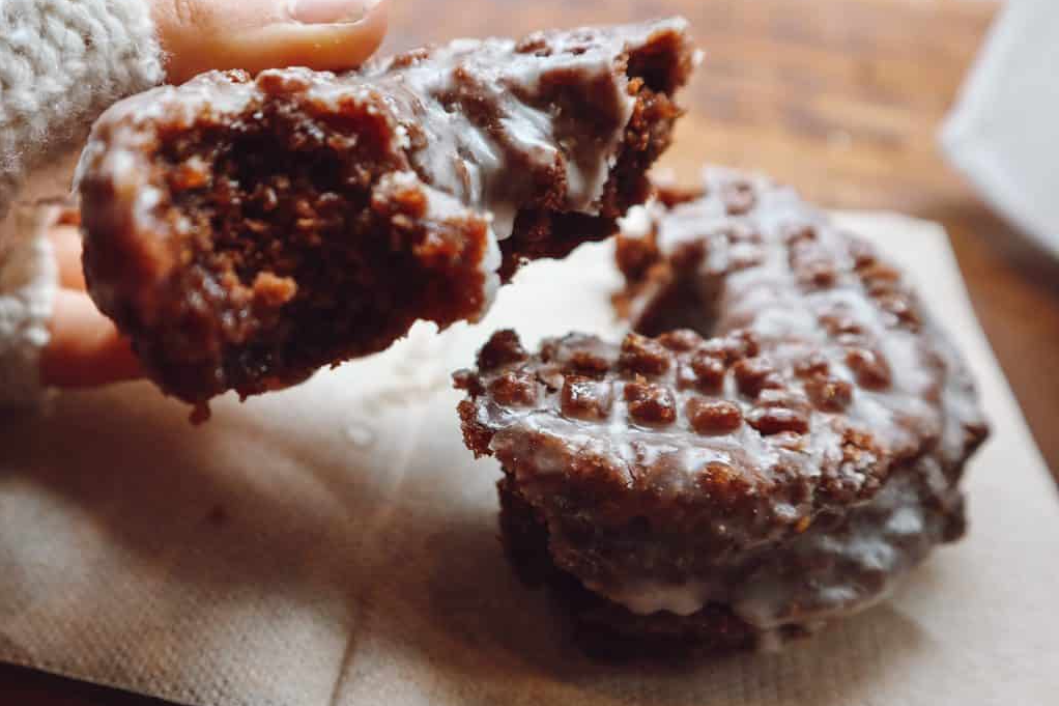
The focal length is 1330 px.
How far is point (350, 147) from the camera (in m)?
0.15
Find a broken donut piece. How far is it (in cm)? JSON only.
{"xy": [364, 194], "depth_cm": 14.8}
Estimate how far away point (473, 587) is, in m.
0.18
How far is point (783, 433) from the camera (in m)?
0.17
